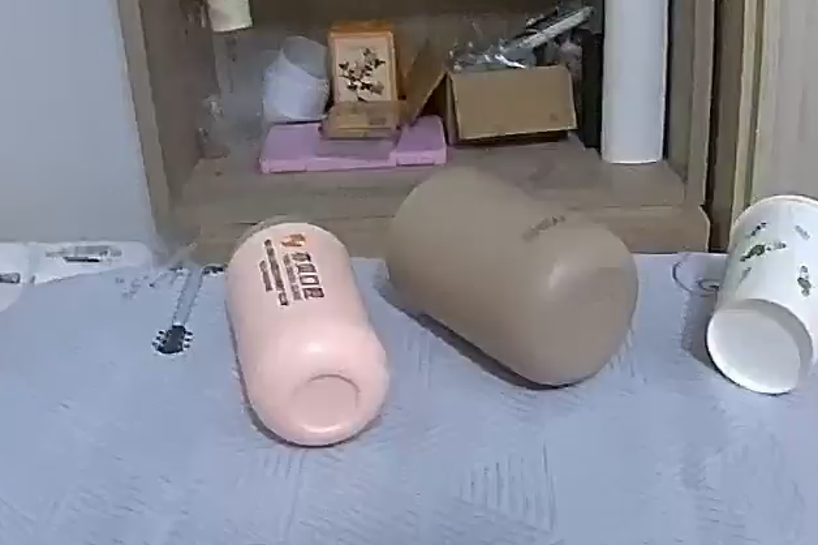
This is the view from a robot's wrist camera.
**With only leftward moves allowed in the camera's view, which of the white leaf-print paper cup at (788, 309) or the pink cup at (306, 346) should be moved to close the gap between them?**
the white leaf-print paper cup

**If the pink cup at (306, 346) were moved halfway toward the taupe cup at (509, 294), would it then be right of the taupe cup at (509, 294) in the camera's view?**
no

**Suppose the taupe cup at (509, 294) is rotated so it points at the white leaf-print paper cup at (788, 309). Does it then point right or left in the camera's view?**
right

